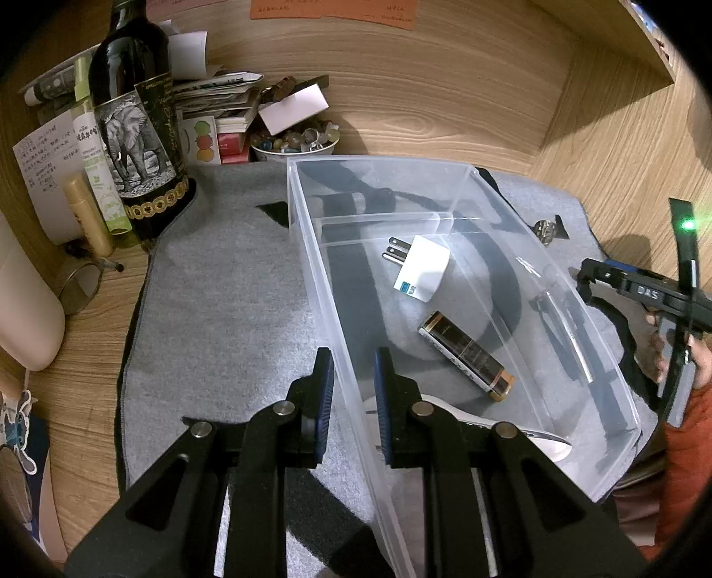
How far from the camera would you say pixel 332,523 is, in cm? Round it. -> 11 centimeters
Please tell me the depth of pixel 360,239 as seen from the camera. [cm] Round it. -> 24 centimeters
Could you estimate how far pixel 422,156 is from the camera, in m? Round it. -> 0.40 meters
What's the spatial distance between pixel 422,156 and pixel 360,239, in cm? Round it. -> 26 centimeters
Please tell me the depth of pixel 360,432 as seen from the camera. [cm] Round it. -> 8 centimeters
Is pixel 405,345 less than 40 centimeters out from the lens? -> yes
